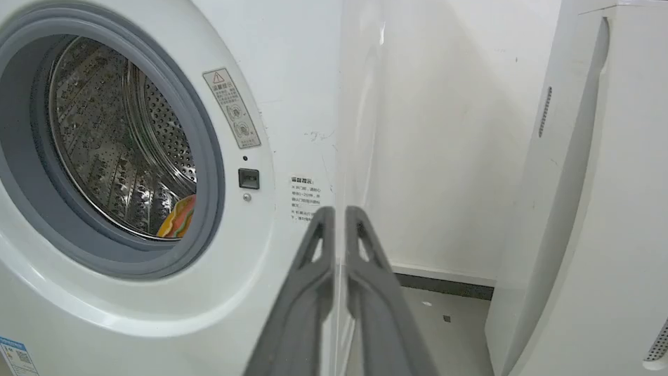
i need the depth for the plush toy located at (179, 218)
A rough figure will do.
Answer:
24 in or so.
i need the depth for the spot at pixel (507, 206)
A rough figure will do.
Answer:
33 in or so.
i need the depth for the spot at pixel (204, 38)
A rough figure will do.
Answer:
13 in or so.
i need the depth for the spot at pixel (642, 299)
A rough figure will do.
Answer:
18 in or so.
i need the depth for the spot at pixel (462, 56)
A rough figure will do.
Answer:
30 in or so.
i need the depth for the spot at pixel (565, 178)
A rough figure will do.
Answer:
19 in or so.
